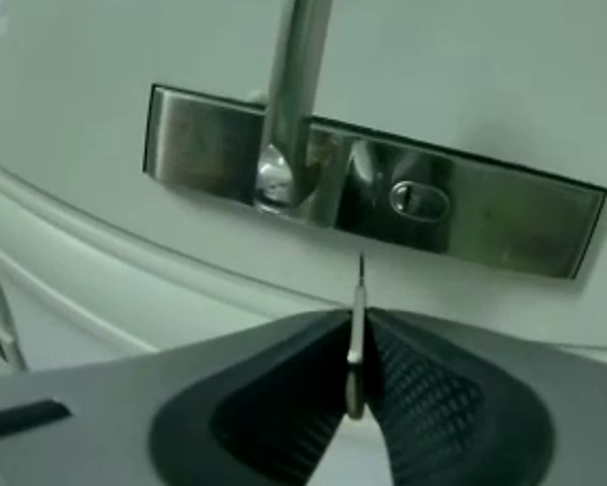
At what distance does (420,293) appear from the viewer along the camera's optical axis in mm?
219

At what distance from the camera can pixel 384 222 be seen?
0.194 m

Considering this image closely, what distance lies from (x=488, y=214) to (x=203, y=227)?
199 mm

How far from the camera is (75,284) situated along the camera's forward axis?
297 mm

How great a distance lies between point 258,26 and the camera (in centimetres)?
17.7

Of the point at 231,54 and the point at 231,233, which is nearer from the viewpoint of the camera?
the point at 231,54

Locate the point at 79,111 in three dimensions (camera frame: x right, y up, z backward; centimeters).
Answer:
(-19.9, 10.0, -24.4)

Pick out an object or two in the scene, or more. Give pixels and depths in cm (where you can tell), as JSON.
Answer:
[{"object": "key", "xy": [358, 310]}, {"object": "keyhole", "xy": [418, 199], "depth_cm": 18.3}, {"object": "handle", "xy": [301, 50], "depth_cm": 11.8}, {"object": "lock plate", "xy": [531, 220], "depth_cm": 17.0}]

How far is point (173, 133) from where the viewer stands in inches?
8.40

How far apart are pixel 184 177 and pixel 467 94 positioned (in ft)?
0.648

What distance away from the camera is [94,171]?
26.1 centimetres

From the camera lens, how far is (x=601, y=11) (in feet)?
0.363

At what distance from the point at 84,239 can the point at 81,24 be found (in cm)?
19.3

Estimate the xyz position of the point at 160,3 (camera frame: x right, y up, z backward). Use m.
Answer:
(-0.113, 0.166, -0.188)

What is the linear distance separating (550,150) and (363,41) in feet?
0.448

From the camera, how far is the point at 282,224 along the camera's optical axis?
0.226 metres

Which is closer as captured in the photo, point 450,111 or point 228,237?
point 450,111
